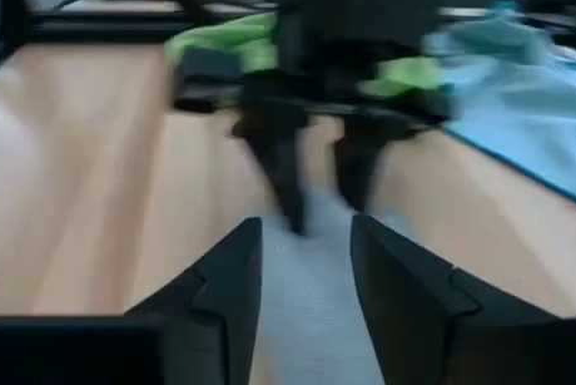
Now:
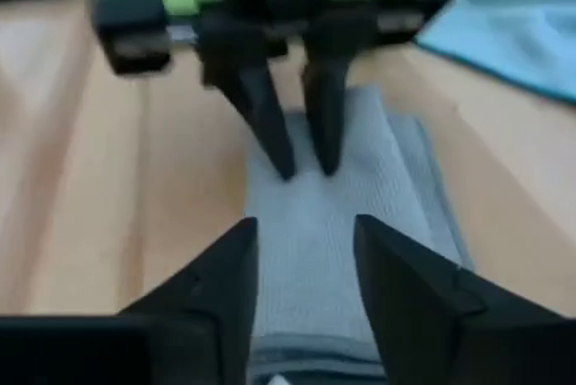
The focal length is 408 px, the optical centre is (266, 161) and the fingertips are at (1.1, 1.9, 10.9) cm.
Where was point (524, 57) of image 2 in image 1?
[553, 161]
